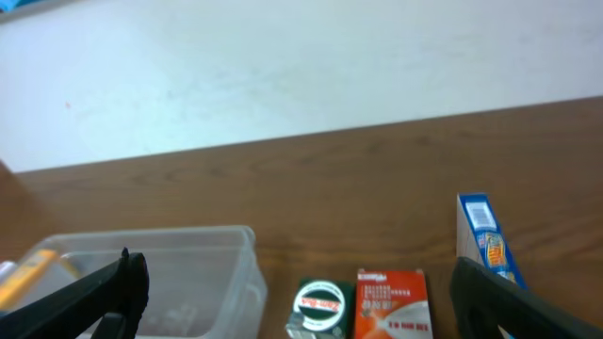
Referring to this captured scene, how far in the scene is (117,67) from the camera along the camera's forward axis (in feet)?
2.110

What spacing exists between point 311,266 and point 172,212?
30.2cm

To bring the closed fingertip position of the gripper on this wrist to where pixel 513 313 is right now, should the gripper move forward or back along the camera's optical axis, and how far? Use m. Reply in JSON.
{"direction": "back", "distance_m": 0.023}

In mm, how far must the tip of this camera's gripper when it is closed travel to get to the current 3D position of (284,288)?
312

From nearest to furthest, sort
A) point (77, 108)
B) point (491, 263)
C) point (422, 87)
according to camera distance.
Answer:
1. point (491, 263)
2. point (422, 87)
3. point (77, 108)

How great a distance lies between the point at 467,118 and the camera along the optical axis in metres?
0.586

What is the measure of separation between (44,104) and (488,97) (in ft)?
3.244

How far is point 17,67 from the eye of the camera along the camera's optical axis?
26.88 inches

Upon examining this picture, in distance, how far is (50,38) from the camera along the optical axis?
628mm

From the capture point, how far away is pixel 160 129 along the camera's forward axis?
0.725m

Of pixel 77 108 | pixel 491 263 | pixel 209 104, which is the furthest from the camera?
pixel 77 108

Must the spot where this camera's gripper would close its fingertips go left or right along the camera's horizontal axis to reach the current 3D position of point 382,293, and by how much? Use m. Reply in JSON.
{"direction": "right", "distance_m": 0.087}

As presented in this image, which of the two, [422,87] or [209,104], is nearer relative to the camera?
[422,87]

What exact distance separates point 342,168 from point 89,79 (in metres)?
0.592

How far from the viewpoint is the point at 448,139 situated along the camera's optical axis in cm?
54.6

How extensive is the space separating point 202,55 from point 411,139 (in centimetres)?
43.7

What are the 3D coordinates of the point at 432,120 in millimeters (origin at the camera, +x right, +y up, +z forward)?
(268, 96, 607)

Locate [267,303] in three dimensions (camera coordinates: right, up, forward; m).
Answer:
(-0.039, -0.165, 0.372)

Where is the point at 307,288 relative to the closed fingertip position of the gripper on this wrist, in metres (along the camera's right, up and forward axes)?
(0.010, -0.102, 0.253)

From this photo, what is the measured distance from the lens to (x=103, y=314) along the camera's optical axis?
7.0 centimetres

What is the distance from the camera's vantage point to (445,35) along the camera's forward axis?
522mm

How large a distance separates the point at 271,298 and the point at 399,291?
0.508 ft

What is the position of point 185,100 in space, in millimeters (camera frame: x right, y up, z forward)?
(-248, 149, 666)

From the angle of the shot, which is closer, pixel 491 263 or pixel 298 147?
pixel 491 263

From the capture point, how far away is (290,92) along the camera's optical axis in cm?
62.3

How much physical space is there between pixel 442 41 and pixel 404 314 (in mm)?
455
